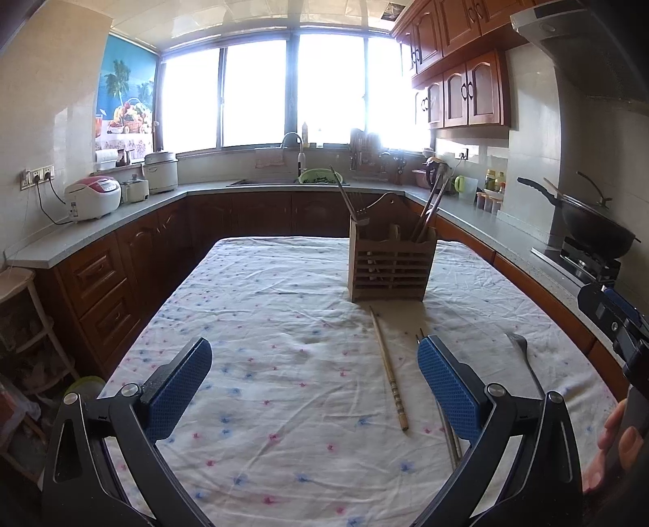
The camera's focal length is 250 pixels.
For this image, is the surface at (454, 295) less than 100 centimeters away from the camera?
yes
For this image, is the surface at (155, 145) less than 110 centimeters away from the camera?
no
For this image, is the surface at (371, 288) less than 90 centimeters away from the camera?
yes
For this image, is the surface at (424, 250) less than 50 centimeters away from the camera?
yes
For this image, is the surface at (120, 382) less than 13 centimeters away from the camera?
no
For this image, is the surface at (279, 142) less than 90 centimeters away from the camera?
no
